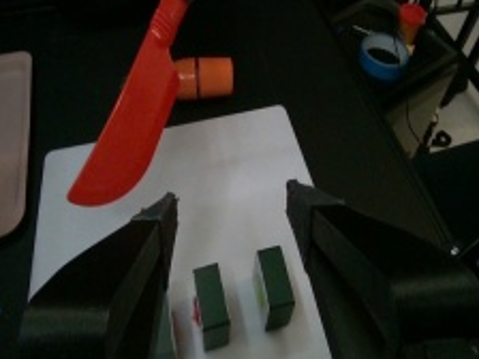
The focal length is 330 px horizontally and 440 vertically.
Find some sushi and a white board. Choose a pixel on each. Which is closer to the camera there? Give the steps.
Sushi: at (212, 302), depth ≈ 22.8 cm
White board: at (266, 161), depth ≈ 32.6 cm
Comparison: 22.8 < 32.6
Closer: sushi
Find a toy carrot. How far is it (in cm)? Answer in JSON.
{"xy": [206, 80], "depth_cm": 34.8}
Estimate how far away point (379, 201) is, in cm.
30.2
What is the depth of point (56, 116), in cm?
36.4
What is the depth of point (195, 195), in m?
0.309
